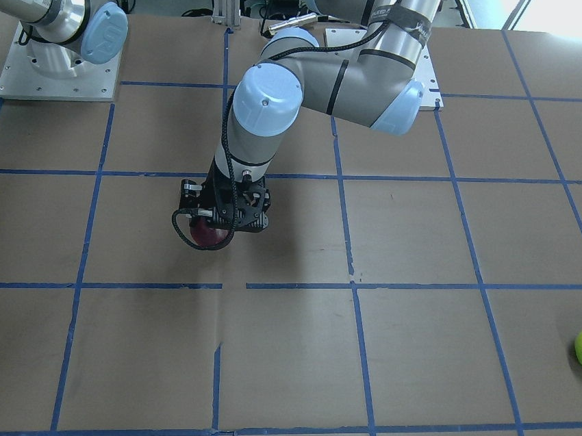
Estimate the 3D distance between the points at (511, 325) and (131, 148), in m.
0.801
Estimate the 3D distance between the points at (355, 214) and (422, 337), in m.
0.259
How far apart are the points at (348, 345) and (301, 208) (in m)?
0.279
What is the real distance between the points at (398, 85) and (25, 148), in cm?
76.1
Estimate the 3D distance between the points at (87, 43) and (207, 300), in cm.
51.0
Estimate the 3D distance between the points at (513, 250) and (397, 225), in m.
0.223
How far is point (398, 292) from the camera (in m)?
0.864
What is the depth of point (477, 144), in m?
1.042
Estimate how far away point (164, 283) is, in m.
0.851
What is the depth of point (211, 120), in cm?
103.7
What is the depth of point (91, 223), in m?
0.906
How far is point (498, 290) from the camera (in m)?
0.872
